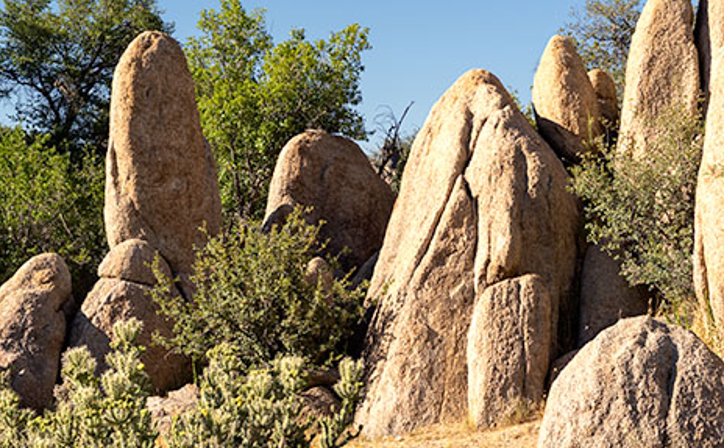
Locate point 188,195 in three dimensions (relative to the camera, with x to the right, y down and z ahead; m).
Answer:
(-3.07, -0.49, 17.96)

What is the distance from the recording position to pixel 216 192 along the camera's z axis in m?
18.8

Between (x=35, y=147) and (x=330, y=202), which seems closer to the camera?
(x=330, y=202)

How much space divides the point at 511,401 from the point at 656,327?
9.61 ft

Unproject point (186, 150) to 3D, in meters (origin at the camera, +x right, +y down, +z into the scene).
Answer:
(-3.09, -1.29, 17.97)

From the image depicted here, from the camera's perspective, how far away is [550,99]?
57.7 ft

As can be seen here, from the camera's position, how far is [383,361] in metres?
14.7

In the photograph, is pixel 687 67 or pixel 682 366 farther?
pixel 687 67

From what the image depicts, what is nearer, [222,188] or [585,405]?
[585,405]

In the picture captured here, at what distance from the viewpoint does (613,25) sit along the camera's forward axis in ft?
116

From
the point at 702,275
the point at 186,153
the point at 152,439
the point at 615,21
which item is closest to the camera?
the point at 152,439

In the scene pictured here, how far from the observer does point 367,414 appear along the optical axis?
14486 millimetres

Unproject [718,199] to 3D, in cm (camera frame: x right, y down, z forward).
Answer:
(437, -31, 1224)

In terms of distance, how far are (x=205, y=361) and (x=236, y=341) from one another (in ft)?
5.88

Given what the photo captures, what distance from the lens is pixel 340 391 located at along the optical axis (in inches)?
260

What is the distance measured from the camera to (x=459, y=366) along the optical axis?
1421cm

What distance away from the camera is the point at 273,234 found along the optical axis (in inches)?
615

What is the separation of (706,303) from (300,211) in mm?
6878

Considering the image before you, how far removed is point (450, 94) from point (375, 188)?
3.81m

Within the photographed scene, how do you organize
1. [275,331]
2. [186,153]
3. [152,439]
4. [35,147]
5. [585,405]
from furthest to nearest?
[35,147]
[186,153]
[275,331]
[585,405]
[152,439]

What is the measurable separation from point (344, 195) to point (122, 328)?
13.0 m

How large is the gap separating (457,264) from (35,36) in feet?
85.0

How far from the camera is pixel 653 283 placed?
14.4 metres
